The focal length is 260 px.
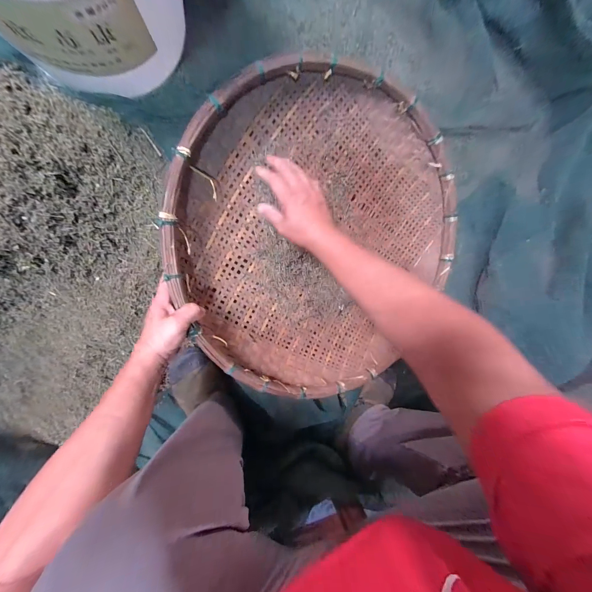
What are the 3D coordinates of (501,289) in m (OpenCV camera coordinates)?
(0.412, -0.014, 0.510)

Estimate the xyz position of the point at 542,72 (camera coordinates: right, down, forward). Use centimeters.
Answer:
(47.9, -43.4, 49.6)

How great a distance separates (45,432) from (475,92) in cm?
109.6

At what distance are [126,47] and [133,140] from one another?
13.0 cm

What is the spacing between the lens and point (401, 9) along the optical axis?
0.475 metres

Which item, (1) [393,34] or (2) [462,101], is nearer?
(1) [393,34]

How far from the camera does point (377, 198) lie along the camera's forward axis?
1.752 feet

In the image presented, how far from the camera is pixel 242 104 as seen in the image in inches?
14.87

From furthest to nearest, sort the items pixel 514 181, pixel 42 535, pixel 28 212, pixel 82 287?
1. pixel 514 181
2. pixel 82 287
3. pixel 28 212
4. pixel 42 535

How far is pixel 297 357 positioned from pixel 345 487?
1.058 ft

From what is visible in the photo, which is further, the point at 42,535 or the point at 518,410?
the point at 42,535

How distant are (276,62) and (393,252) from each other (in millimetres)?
404

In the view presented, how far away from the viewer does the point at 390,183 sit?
1.738 ft

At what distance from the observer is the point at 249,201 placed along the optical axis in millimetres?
440

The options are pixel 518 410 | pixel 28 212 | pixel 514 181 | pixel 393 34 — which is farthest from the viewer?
pixel 514 181

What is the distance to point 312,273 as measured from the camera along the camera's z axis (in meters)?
0.513

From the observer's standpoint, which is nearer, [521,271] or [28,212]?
[28,212]

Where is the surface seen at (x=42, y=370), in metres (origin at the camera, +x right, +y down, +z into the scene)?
(-0.443, 0.129, 0.446)

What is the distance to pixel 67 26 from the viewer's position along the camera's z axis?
10.53 inches

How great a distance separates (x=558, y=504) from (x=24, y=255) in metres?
0.610

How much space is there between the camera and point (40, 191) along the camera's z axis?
1.171ft

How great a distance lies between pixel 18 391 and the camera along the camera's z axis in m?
0.448

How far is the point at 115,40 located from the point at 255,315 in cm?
41.0
